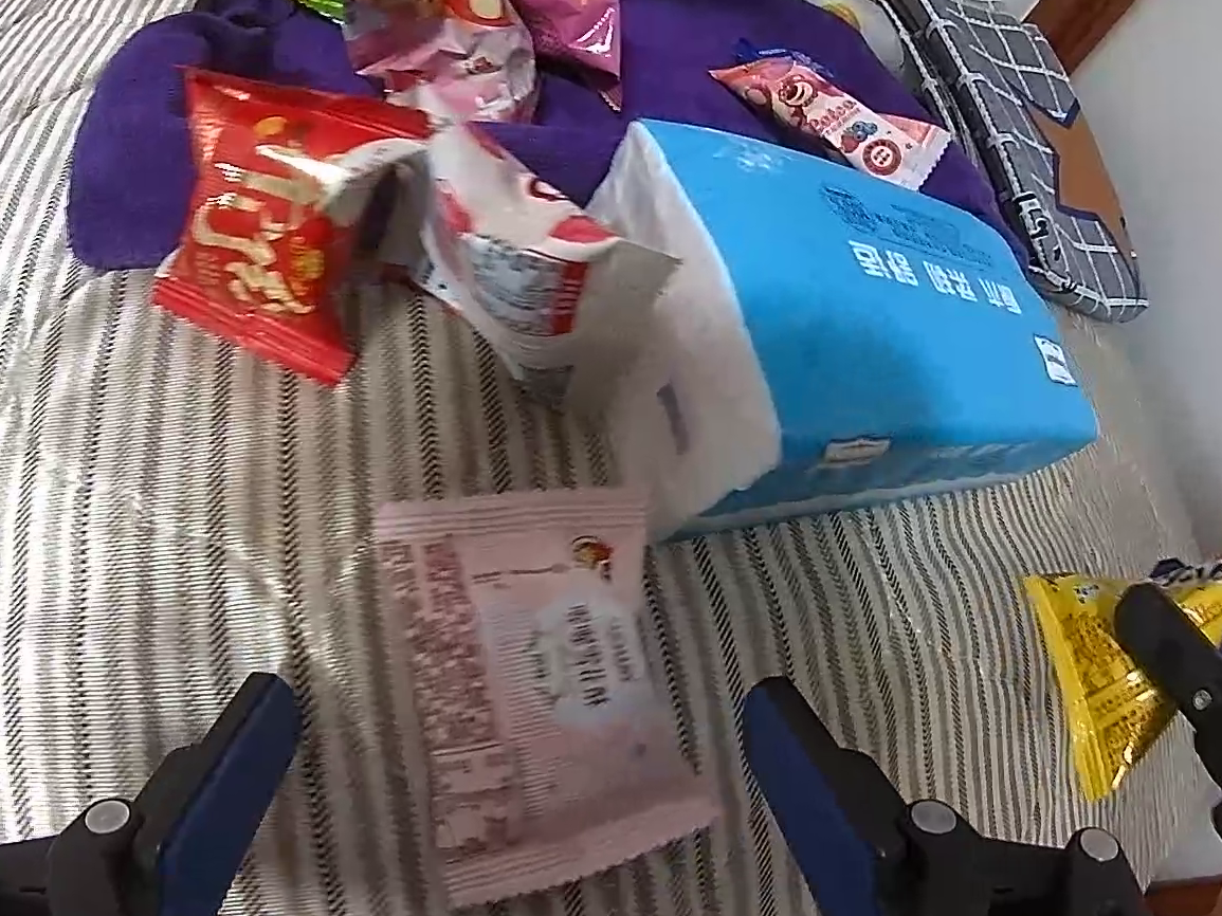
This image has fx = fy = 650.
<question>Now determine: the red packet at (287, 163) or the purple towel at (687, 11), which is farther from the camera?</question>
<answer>purple towel</answer>
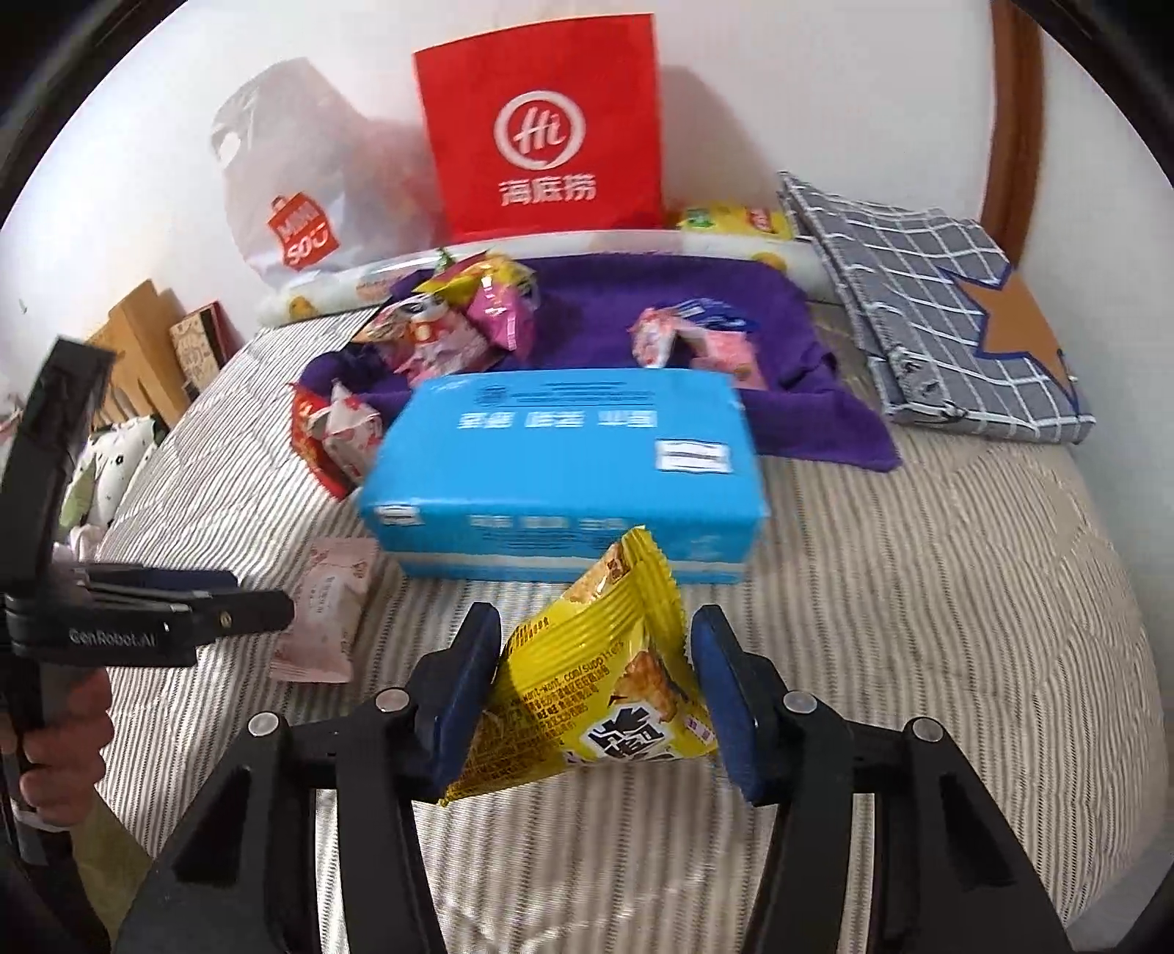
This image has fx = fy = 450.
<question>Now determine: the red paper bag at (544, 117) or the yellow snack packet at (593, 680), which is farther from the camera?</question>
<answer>red paper bag</answer>
